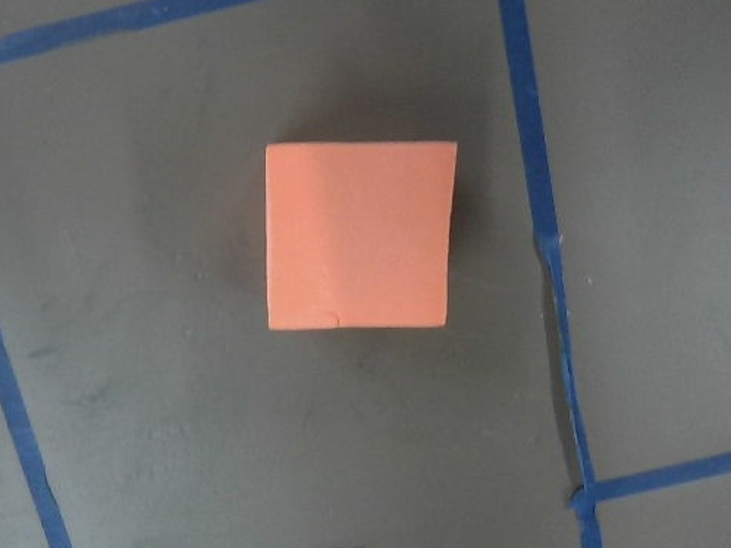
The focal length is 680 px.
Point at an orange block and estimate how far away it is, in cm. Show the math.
Pixel: (358, 213)
Endpoints: (361, 143), (361, 326)
Size in pixels = 326 − 143 = 183 px
Physical size ≈ 6.0 cm
Distance from the camera = focal length × physical size ÷ size in pixels = 680 × 6.0 ÷ 183 = 22.3 cm
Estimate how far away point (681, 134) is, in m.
0.275
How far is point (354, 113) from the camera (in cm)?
27.0
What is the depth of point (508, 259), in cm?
28.5
